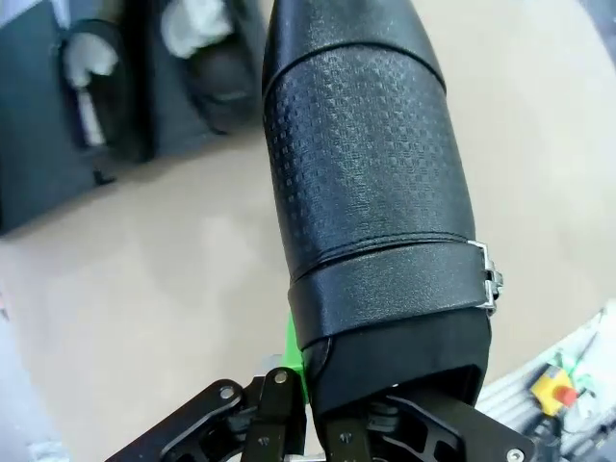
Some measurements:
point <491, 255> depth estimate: 0.427 m.
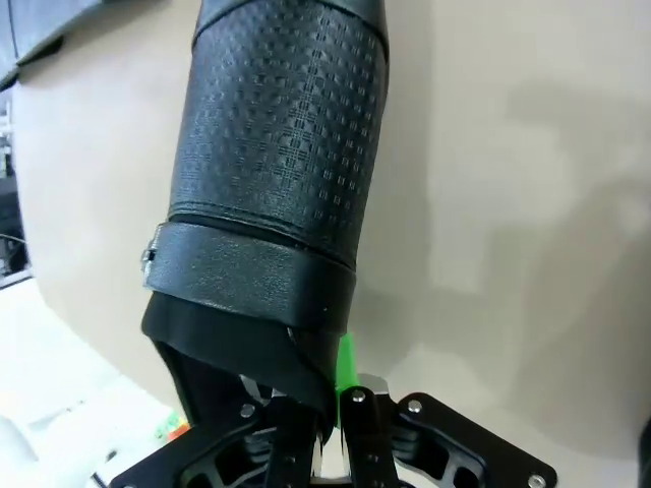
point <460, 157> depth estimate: 0.156 m.
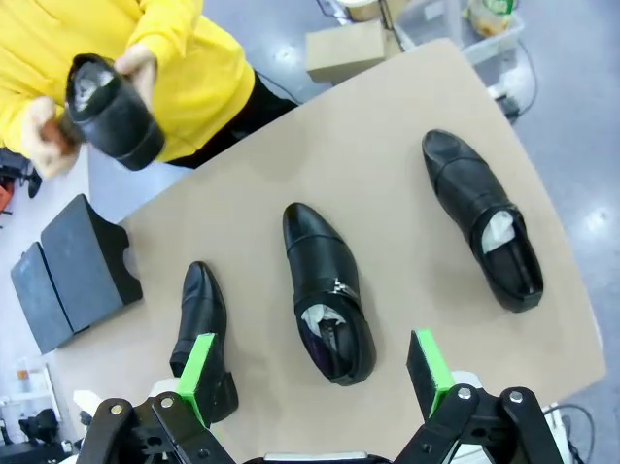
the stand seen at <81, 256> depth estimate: 0.622 m.
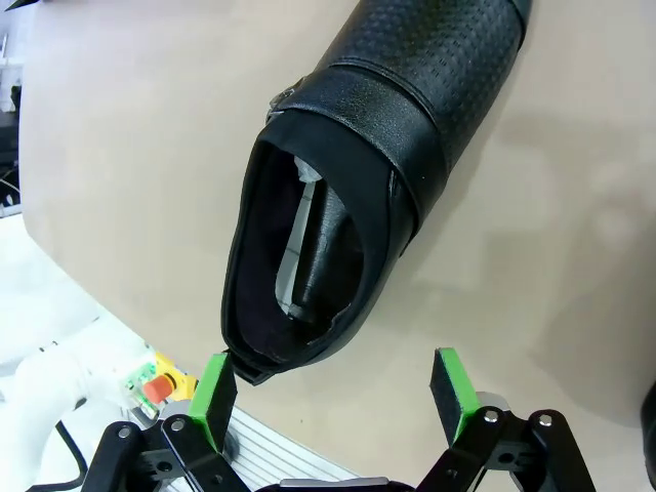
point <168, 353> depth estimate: 0.357 m.
